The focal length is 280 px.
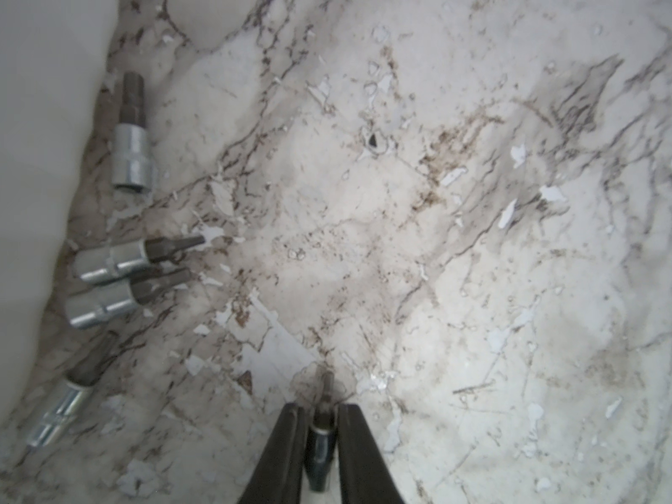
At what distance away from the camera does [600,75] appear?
0.122 meters

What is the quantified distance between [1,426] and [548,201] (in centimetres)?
20.0

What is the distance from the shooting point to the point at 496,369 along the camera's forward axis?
0.112 metres

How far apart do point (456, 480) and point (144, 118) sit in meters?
0.163

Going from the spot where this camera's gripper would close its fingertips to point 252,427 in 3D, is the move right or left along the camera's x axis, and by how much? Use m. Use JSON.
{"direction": "left", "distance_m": 0.023}

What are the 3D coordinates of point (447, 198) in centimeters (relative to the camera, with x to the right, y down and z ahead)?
(4.1, -1.9, 10.8)

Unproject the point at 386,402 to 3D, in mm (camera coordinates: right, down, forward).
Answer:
(18, 51, 103)

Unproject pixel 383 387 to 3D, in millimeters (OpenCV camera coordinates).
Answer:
(17, 46, 103)

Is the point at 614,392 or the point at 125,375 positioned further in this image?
the point at 614,392

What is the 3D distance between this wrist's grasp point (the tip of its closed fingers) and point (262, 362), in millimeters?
26

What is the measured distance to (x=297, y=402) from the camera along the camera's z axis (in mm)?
96

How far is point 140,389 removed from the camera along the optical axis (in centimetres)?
8.7

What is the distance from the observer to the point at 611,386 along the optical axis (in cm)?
12.2

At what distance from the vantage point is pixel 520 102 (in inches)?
4.52

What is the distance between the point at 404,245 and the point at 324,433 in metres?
0.064

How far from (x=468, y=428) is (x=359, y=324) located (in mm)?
58

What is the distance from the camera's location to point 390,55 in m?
0.104

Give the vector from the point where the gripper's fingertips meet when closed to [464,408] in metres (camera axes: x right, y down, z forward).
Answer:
(0.054, 0.003, 0.015)

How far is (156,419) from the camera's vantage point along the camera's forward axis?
88 millimetres

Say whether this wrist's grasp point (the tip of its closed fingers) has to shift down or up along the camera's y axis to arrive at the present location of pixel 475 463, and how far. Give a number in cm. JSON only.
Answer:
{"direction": "down", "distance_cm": 2.3}

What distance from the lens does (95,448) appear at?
8.4 cm

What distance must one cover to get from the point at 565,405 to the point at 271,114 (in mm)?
154

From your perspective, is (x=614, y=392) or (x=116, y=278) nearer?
(x=116, y=278)

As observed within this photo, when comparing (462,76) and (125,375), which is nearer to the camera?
(125,375)
